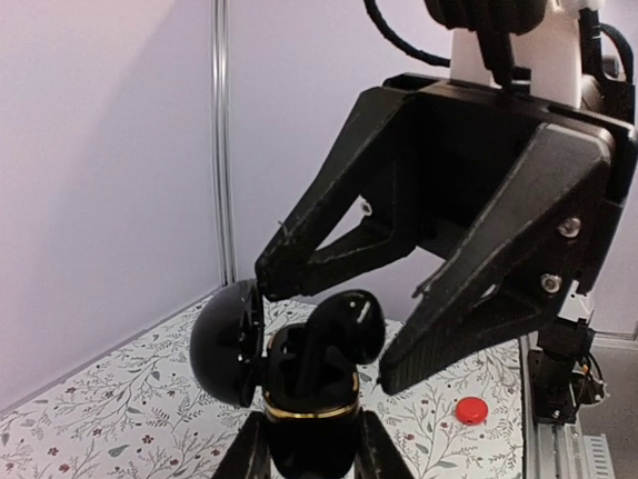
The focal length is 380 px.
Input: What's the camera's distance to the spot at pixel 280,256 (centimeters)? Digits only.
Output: 10.7
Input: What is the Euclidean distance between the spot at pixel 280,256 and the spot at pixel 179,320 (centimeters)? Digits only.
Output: 73.7
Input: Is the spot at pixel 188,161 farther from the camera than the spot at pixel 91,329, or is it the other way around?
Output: spot at pixel 188,161
